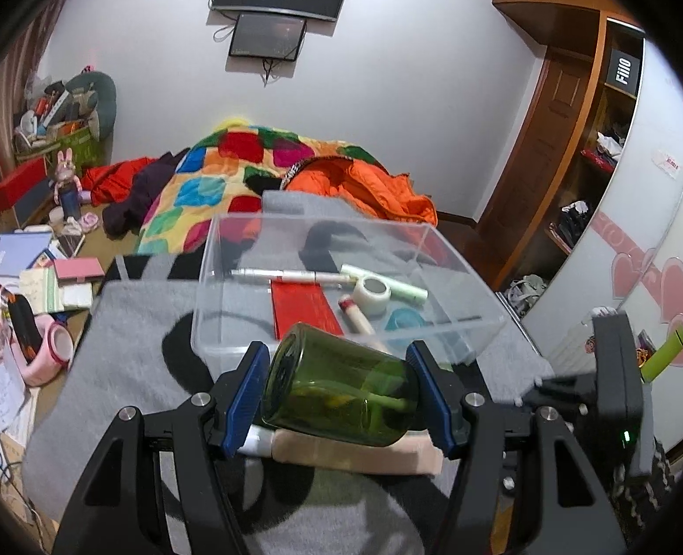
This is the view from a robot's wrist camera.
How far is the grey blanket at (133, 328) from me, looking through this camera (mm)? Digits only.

194

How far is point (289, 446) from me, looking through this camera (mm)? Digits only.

144

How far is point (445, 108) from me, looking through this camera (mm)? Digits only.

1606

